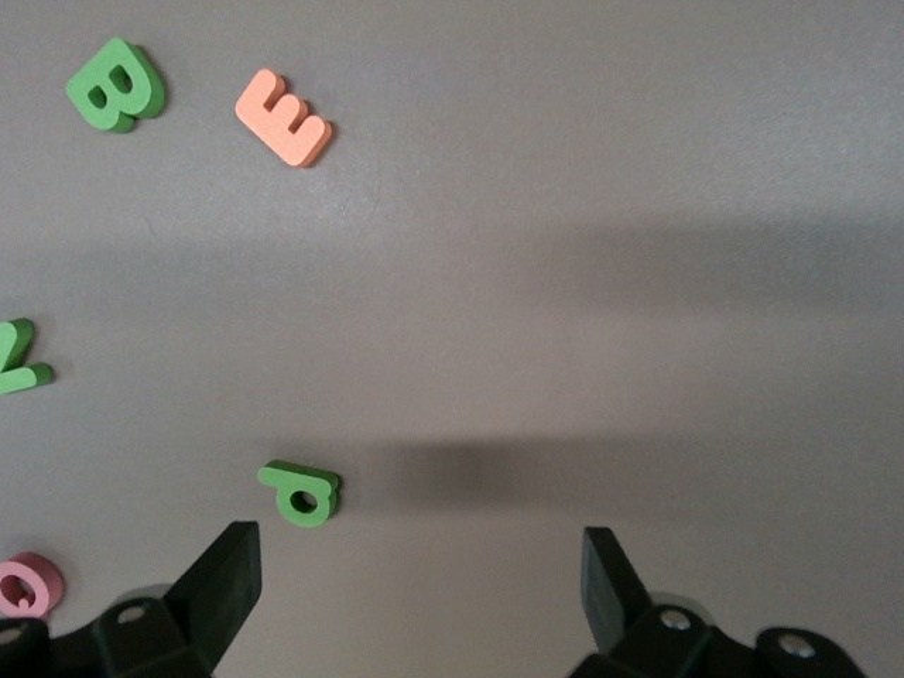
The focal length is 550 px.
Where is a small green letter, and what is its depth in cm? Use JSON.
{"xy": [115, 91], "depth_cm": 19.9}
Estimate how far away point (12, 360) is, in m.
0.235
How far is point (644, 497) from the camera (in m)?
0.216
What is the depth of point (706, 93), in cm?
18.1
